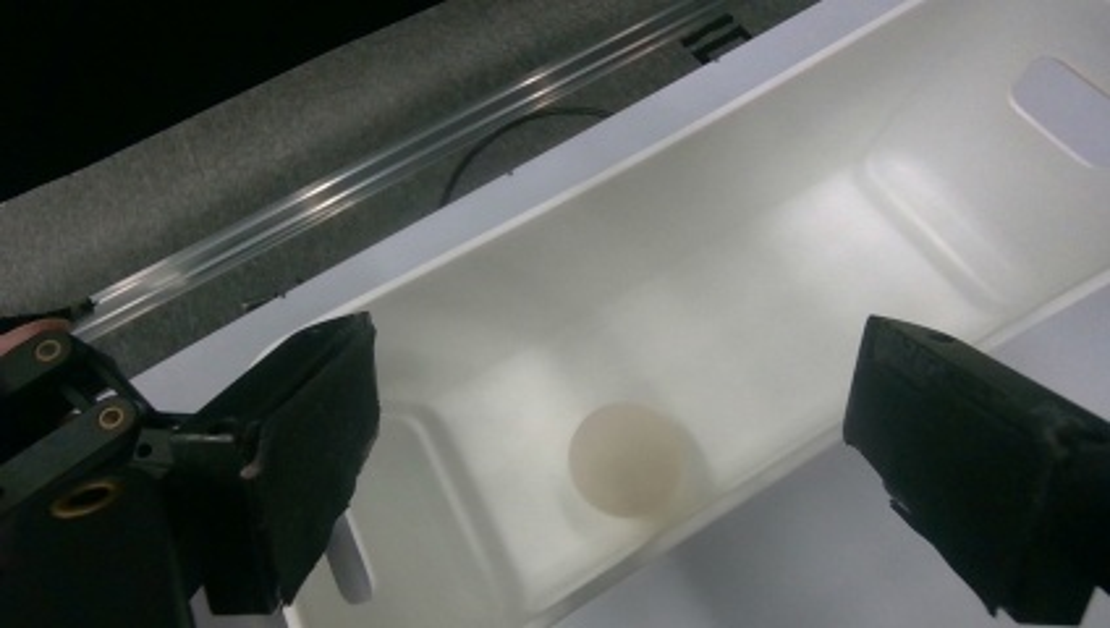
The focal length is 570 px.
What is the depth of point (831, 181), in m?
0.25
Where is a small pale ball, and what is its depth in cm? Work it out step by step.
Position in the image: (624, 459)
Endpoints: (569, 460), (681, 460)
Span in pixels = 681 - 569 = 112 px
True span: about 4.5 cm
Depth = focal length * true span / span in pixels = 570 * 4.5 / 112 = 22.9 cm
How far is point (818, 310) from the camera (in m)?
0.24
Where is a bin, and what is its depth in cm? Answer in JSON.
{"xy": [789, 262], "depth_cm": 24.8}
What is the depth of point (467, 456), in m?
0.24
